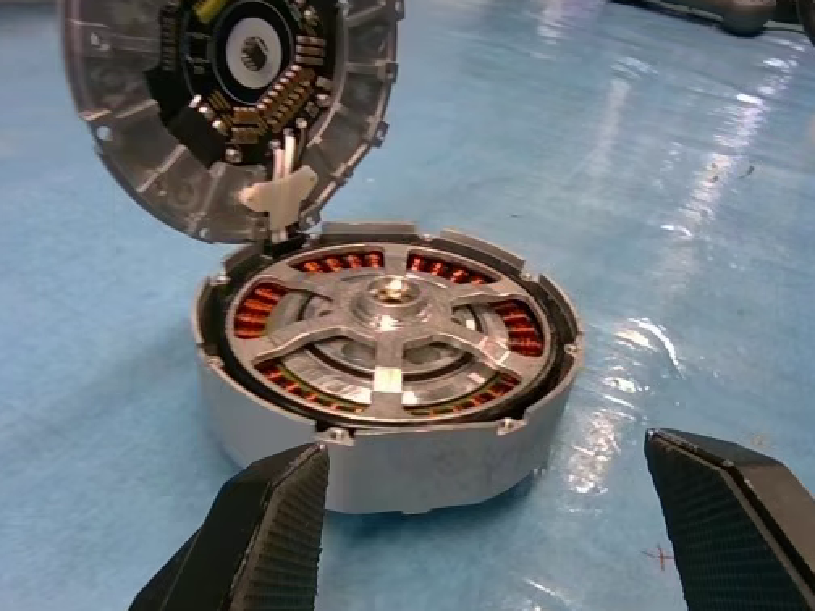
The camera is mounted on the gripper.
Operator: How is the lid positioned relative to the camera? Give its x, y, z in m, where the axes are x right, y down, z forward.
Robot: -0.048, -0.069, 0.154
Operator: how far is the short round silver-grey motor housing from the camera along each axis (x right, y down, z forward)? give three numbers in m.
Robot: -0.008, -0.008, 0.149
